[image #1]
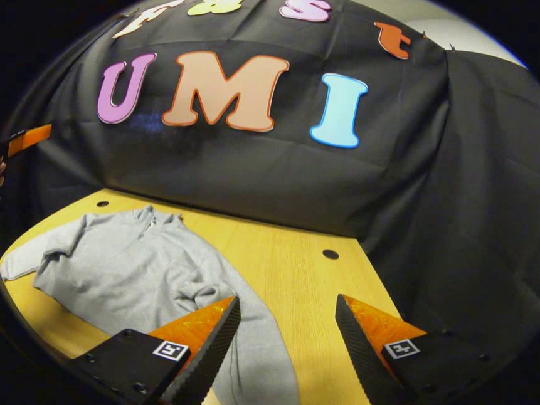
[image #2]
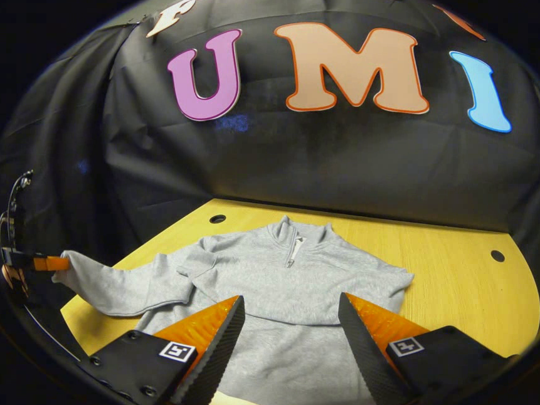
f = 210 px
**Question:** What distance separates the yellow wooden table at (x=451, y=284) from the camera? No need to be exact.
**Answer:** ~24 centimetres

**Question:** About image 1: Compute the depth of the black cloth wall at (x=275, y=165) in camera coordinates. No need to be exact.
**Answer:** ~63 centimetres

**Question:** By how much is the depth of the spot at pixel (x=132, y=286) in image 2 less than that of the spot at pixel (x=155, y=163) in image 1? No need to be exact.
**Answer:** 31 centimetres

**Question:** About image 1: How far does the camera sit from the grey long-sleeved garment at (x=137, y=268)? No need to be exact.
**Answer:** ~35 centimetres

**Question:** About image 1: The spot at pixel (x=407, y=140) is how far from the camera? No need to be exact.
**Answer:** ~58 centimetres

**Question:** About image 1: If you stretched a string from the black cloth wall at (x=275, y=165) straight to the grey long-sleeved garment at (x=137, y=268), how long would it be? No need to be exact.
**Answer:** ~51 centimetres

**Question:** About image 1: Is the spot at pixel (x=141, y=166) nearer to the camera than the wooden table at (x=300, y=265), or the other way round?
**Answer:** The wooden table at (x=300, y=265)

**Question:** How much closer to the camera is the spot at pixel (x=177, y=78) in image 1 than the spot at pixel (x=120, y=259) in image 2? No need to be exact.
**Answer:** 21 centimetres

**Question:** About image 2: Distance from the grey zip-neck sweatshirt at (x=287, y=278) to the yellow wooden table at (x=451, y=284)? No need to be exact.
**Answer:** ~34 centimetres

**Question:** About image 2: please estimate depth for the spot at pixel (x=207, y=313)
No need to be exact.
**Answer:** ~11 centimetres

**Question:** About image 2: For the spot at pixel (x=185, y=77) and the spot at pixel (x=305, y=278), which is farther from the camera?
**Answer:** The spot at pixel (x=185, y=77)

